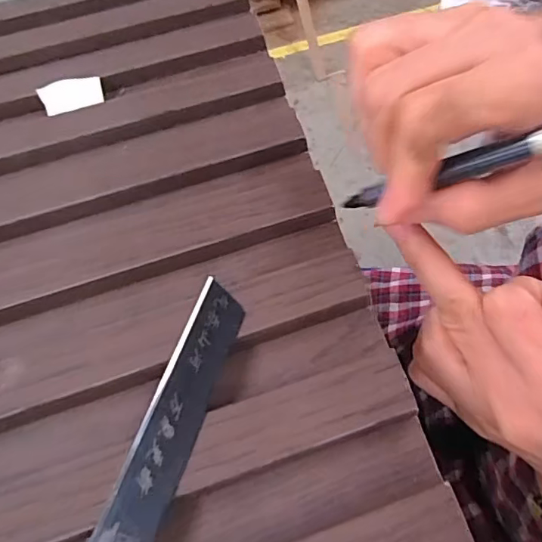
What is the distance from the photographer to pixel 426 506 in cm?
13.5

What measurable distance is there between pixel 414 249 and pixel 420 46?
0.077m

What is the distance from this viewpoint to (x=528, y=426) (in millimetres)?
176

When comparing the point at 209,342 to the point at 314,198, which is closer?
the point at 209,342

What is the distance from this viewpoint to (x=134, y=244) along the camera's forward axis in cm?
19.7

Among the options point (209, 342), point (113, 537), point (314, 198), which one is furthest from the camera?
point (314, 198)

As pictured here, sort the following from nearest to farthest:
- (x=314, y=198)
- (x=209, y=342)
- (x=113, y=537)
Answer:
(x=113, y=537) < (x=209, y=342) < (x=314, y=198)

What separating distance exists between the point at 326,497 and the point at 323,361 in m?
0.039

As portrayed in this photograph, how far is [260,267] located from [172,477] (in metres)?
0.075

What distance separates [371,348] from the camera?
6.62 inches

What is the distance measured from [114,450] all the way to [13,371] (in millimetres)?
46

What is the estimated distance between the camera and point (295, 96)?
4.543 feet

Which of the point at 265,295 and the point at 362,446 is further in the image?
the point at 265,295

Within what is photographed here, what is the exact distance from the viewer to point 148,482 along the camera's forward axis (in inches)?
6.04

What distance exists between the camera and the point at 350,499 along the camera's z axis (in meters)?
0.149

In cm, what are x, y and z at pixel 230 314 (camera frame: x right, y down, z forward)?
(-1.2, 1.3, 17.5)

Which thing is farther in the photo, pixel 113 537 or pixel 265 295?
pixel 265 295

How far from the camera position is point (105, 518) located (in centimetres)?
15.2

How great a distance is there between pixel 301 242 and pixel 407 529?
101 millimetres

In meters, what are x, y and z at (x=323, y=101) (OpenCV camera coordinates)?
(0.157, -0.486, 1.399)

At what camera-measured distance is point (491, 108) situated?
0.472 feet

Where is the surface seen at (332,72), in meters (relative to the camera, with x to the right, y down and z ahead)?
(0.193, -0.608, 1.486)

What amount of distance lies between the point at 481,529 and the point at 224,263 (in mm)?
372
